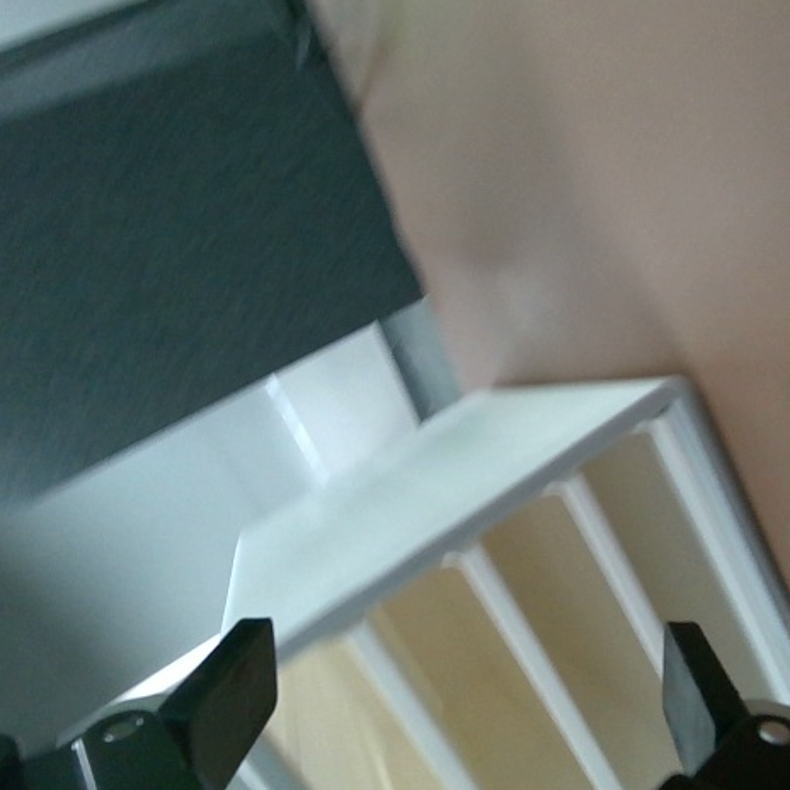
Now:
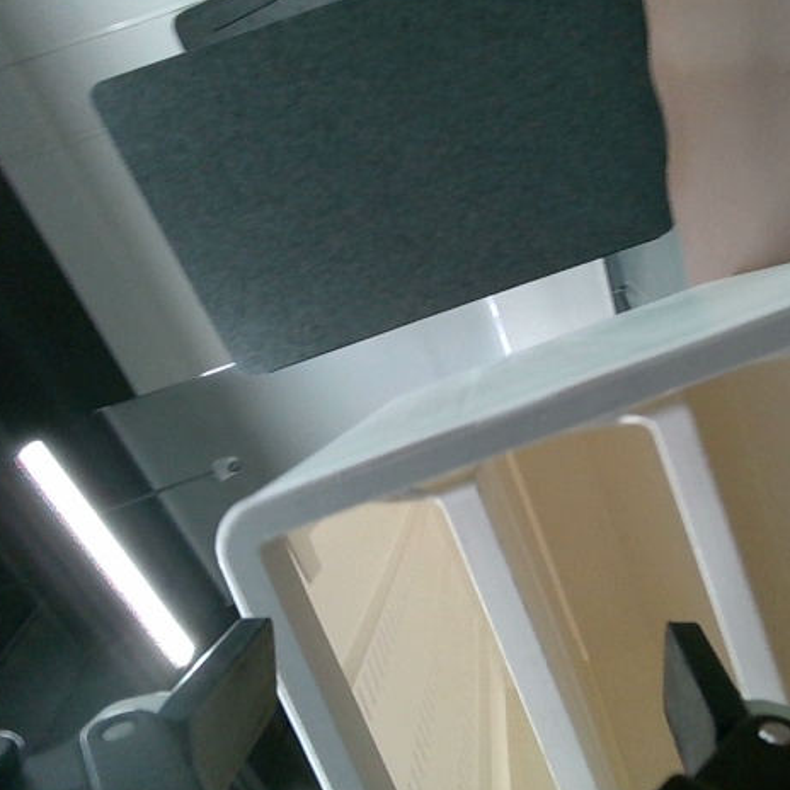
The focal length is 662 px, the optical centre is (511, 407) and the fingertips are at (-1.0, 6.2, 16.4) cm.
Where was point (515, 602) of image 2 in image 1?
[402, 686]
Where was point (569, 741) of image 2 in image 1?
[447, 763]
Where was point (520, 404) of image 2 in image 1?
[382, 572]
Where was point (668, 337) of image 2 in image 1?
[459, 501]
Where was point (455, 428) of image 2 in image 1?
[346, 595]
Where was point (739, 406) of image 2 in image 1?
[510, 525]
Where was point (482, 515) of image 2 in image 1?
[371, 638]
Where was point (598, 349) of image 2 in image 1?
[414, 500]
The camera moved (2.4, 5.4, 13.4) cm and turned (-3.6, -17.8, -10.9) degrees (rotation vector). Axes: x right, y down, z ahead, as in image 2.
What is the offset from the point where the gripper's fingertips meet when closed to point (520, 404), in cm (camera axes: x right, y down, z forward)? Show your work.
In image 1: (382, 572)
Lens distortion: small
Corrected for the turn = (382, 572) rotated by (3.6, 17.8, 10.9) degrees = (565, 519)
Disparity in y = 519 - 404 = 115 px
Pixels from centre = 519 - 407 = 112 px
Depth = (focal length × move down - pixels from centre × move ahead) / disparity = (662 × 5.4 - 112 × 13.4) / 115 = (3574.8 - 1500.8) / 115 = 2074 / 115 = 18.0 cm
Right of the camera = (x - centre x) × depth / focal length = (520 - 511) × 18.0 / 662 = 0.2 cm
Down from the camera = (y - centre y) × depth / focal length = (404 - 407) × 18.0 / 662 = -0.1 cm
From the fingertips = (right, down, depth) - fingertips = (0.2, -0.1, 18.0) - (-1.0, 6.2, 16.4) = (1.2, -6.3, 1.6) cm
Would the fingertips close on that exact spot? no
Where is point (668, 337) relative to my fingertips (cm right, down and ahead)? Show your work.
In image 1: (459, 501)
Lens distortion: small
Corrected for the turn = (459, 501) rotated by (3.6, 17.8, 10.9) degrees = (653, 468)
Disparity in y = 468 - 337 = 131 px
Pixels from centre = 468 - 407 = 61 px
Depth = (focal length × move down - pixels from centre × move ahead) / disparity = (662 × 5.4 - 61 × 13.4) / 131 = (3574.8 - 817.4) / 131 = 2757.4 / 131 = 21.0 cm
Right of the camera = (x - centre x) × depth / focal length = (668 - 511) × 21.0 / 662 = 5.0 cm
Down from the camera = (y - centre y) × depth / focal length = (337 - 407) × 21.0 / 662 = -2.2 cm
From the fingertips = (right, down, depth) - fingertips = (5.0, -2.2, 21.0) - (-1.0, 6.2, 16.4) = (6.0, -8.4, 4.6) cm
Would the fingertips close on that exact spot? no
